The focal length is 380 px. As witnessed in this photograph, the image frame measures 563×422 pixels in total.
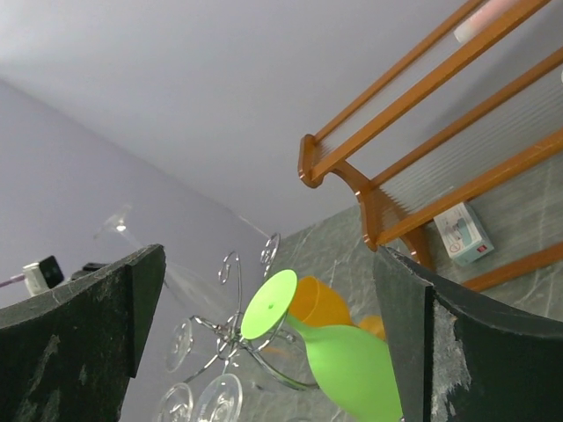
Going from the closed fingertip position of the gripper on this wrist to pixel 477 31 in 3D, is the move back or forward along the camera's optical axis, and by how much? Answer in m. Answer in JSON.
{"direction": "forward", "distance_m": 0.246}

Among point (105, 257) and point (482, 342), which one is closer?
point (482, 342)

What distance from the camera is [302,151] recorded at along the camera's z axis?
0.57 metres

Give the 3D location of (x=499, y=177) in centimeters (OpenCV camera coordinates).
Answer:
(26.4, -4.1, 45.9)

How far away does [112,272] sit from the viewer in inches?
4.35

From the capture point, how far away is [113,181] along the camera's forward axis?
0.96 metres

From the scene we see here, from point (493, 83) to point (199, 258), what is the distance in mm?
778

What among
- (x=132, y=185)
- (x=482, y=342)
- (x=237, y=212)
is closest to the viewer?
(x=482, y=342)

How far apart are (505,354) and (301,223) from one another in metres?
1.03

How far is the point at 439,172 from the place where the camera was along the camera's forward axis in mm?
550

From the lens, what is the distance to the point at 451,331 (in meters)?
0.08

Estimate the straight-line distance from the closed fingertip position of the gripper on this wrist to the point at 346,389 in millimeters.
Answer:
269

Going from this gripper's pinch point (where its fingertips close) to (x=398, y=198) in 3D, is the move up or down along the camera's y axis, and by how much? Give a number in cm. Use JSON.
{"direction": "up", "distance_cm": 3.8}

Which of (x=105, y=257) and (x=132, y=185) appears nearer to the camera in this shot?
(x=105, y=257)

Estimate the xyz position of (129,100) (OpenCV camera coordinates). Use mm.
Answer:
(-341, -248, 855)

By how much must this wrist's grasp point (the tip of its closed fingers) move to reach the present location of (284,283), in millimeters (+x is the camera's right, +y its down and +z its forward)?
(8, 50, 208)

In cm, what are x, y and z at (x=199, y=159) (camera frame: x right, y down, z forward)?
(-20.9, -13.1, 96.8)

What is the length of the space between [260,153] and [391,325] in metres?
0.79

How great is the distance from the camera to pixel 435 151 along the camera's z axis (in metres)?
0.58

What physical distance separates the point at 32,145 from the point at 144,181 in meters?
0.26

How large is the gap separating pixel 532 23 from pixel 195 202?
33.48 inches

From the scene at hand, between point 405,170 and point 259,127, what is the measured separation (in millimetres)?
347

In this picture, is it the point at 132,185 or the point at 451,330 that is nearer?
the point at 451,330

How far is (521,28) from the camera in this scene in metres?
0.53

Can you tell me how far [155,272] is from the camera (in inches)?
5.50

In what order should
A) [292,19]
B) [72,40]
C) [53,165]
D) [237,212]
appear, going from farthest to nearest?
[237,212] → [53,165] → [72,40] → [292,19]

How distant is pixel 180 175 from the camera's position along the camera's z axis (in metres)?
1.05
